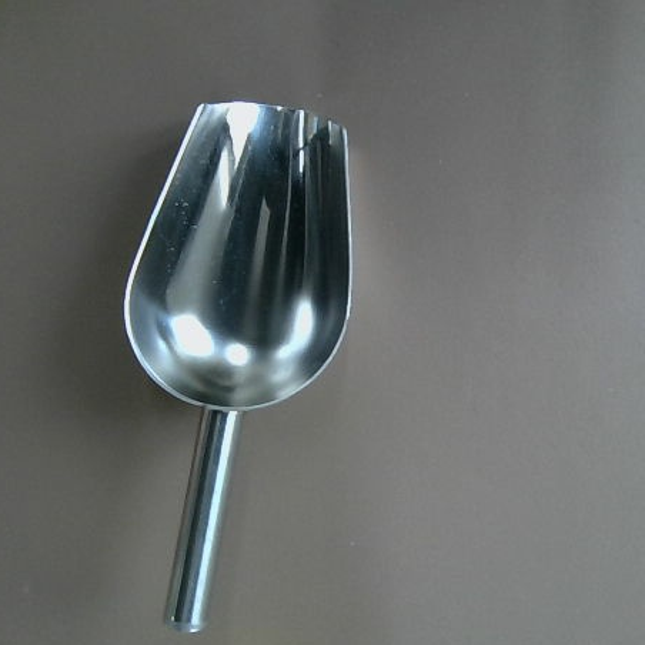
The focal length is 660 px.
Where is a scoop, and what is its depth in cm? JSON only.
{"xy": [239, 286], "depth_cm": 31.5}
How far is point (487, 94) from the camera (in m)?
0.31
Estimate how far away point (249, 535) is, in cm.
32.7
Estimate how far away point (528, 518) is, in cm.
32.2
